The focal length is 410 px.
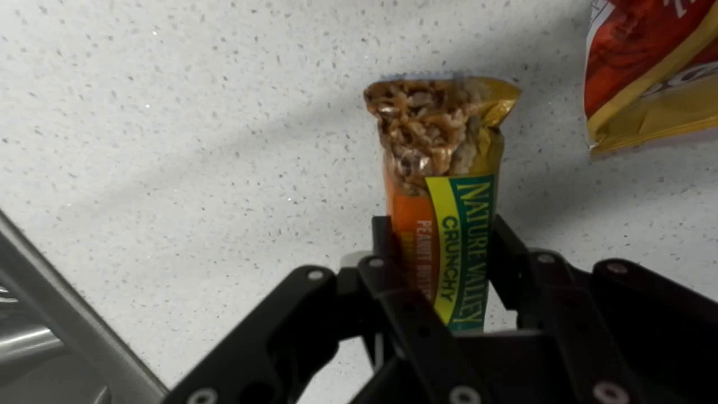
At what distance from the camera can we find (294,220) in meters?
0.256

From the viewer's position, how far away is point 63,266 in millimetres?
277

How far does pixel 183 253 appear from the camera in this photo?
27.0 cm

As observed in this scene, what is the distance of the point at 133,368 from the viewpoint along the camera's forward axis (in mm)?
330

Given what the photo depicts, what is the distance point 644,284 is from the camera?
0.367 ft

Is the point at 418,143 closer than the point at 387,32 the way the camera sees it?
Yes

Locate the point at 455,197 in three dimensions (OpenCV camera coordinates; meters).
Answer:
(0.032, 0.000, 0.143)

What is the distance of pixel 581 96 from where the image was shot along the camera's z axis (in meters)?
0.214

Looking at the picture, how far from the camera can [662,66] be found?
0.547 feet

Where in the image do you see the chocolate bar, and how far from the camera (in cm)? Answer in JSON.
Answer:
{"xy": [443, 191], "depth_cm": 14.2}

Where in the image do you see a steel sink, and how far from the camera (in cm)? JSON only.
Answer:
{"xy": [73, 314], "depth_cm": 30.0}

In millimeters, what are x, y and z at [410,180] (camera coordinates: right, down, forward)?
(17, -6, 143)

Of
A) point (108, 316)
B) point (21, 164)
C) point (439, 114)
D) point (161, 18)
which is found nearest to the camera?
point (439, 114)

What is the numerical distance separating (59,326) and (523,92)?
0.360 m

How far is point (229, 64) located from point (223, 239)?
0.112 meters

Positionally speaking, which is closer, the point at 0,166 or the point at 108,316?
the point at 0,166

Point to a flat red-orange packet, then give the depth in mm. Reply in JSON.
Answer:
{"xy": [656, 73], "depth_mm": 170}

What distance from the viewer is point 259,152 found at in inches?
9.18

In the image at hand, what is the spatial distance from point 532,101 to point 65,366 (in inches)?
21.88

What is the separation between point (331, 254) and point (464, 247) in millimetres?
134
